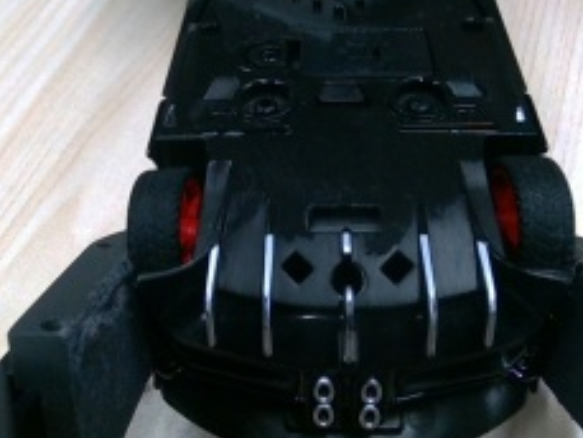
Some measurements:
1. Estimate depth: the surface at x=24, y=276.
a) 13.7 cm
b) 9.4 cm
a)
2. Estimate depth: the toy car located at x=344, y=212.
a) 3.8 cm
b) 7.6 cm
b)
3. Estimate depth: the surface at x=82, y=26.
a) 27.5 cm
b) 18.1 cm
b)
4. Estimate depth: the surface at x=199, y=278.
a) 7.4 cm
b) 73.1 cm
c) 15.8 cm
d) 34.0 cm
a)
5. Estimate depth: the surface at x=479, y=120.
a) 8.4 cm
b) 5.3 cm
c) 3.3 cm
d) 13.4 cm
a)
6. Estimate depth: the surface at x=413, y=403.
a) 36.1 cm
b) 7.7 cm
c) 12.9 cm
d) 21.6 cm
b)
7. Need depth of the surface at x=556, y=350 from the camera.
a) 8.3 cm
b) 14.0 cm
a)
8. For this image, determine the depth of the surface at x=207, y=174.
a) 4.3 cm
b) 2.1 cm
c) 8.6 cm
c)
